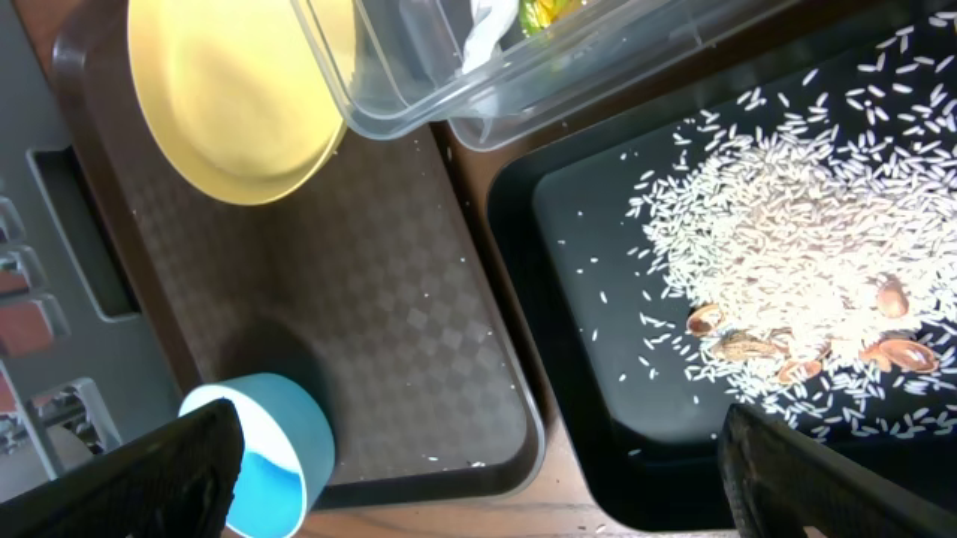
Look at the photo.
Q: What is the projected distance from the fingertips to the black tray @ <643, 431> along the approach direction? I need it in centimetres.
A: It's 12.6 centimetres.
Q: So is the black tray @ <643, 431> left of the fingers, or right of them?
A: From what I can see, right.
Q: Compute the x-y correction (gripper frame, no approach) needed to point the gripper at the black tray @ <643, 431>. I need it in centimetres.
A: Shift 8.9 centimetres right and 11.4 centimetres down.
